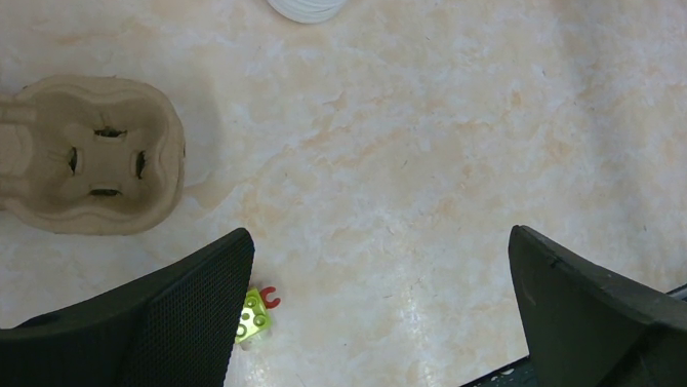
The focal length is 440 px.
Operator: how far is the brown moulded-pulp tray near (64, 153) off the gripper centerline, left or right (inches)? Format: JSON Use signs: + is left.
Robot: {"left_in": 8.9}
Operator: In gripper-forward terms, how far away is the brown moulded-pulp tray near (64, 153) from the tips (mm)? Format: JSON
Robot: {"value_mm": 135}
